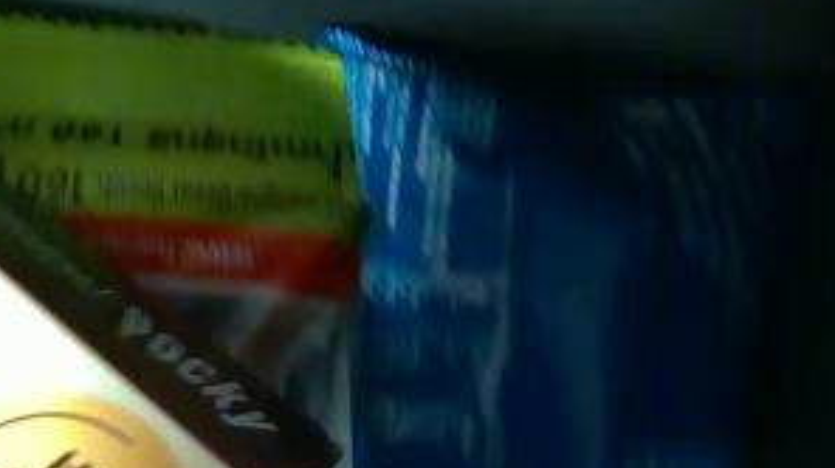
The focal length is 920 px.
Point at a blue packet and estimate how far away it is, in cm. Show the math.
Location: (565, 204)
Endpoints: (356, 379), (731, 429)
Size in the image = √((731 − 356)² + (429 − 379)²) = 378 px
Physical size ≈ 4.1 cm
Depth = focal length × physical size ÷ size in the image = 920 × 4.1 ÷ 378 = 10.0 cm
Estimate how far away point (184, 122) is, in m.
0.12
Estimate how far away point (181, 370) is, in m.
0.09
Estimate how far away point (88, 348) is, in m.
0.08
